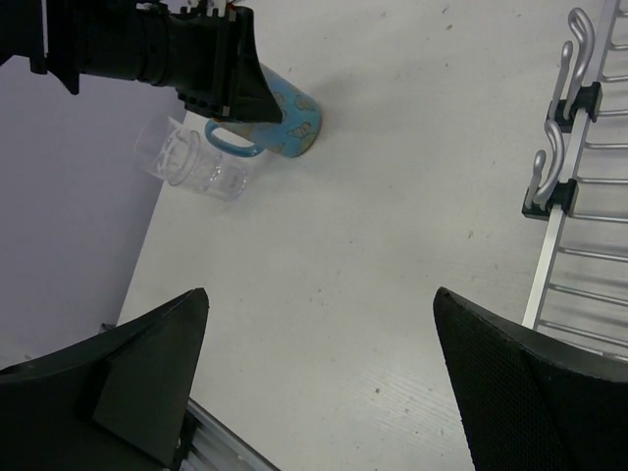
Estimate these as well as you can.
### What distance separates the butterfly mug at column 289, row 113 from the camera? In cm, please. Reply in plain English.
It's about 45.0 centimeters away.

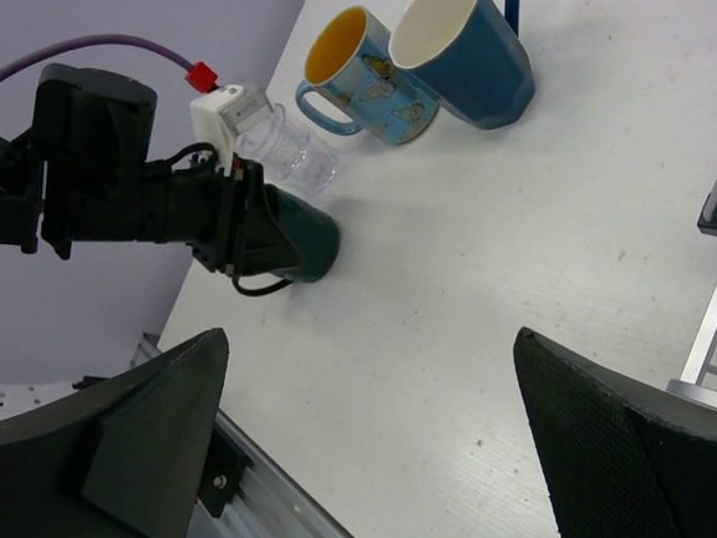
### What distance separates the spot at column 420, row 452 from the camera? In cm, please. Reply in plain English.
It's about 37.4 centimeters away.

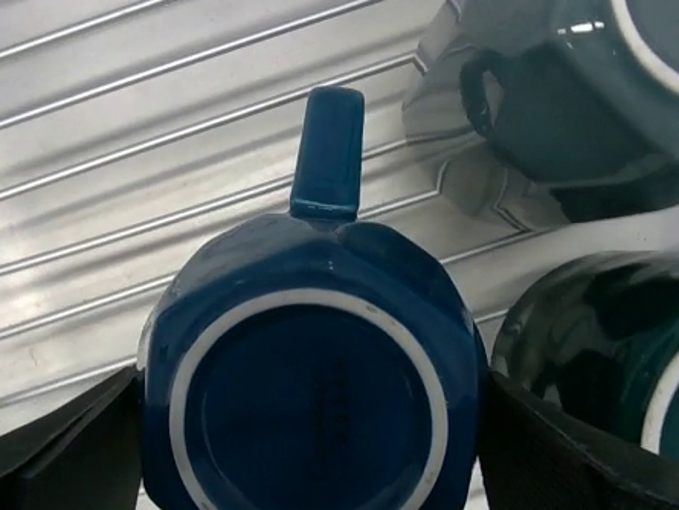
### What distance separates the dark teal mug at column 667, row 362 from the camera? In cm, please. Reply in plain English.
It's about 12.8 centimeters away.

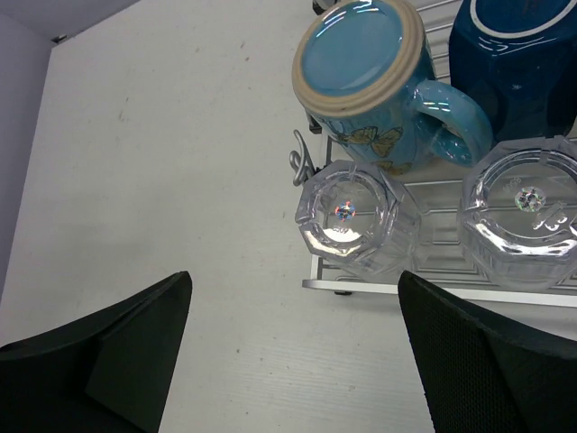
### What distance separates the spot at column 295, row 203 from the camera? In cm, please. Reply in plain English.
It's about 39.6 centimeters away.

